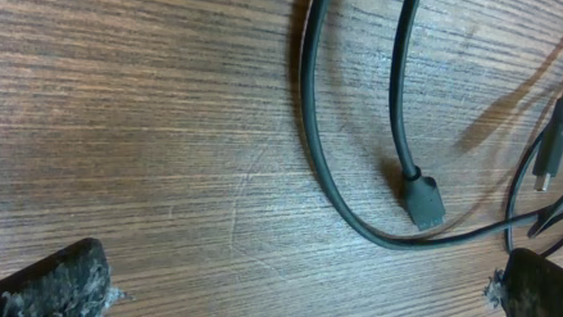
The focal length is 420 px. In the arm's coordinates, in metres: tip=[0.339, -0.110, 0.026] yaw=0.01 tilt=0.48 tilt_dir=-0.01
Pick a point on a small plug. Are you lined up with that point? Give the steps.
Small plug: pixel (554, 141)
Where the gripper would land: (246, 173)
Gap right in the picture ≈ 0.131 m
Gap up in the picture ≈ -0.013 m (measured in the arm's xy plane; from this camera angle, the point appears above the landing spot)
Picture right, in the arm's axes = (cos(yaw), sin(yaw)) = (cos(0.01), sin(0.01)) = (1.000, 0.010)
Picture up, in the arm's axes = (-sin(yaw), cos(yaw)) = (-0.010, 1.000)
Move = gap right · picture right + gap up · picture up = 0.131 · (1.000, 0.010) + (-0.013) · (-0.010, 1.000) = (0.131, -0.012) m
New position = tip + move = (0.339, -0.110) + (0.131, -0.012) = (0.470, -0.122) m
Distance to move = √(0.131² + (-0.012)²) = 0.132 m
Lined up (within 0.02 m)? 0.132 ≥ 0.02, so no
